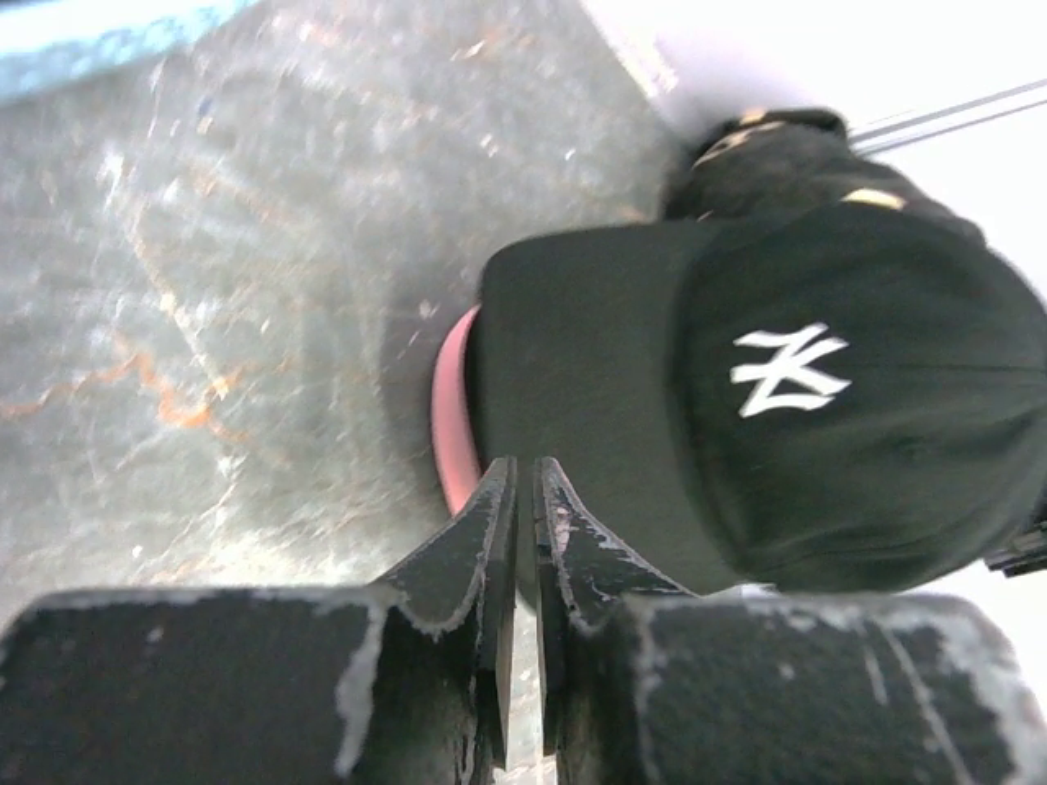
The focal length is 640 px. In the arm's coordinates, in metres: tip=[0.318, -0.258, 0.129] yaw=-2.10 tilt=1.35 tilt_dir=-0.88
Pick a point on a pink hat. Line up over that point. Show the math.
Pink hat: pixel (445, 412)
Spot straight below the gripper: (216, 505)
Error right in the picture ≈ 0.093 m
Error up in the picture ≈ 0.049 m
Picture right, in the arm's axes = (cos(yaw), sin(yaw)) = (cos(-2.10), sin(-2.10)) = (-0.505, -0.863)
Picture up, in the arm's axes = (-sin(yaw), cos(yaw)) = (0.863, -0.505)
Move = error right × picture right + error up × picture up = 0.093 × (-0.505, -0.863) + 0.049 × (0.863, -0.505) = (-0.005, -0.105) m
Goal = tip + move = (0.318, -0.258) + (-0.005, -0.105) = (0.313, -0.363) m
Distance to move = √((-0.005)² + (-0.105)²) = 0.105 m
Lined up already (within 0.02 m)? 0.105 ≥ 0.02, so no
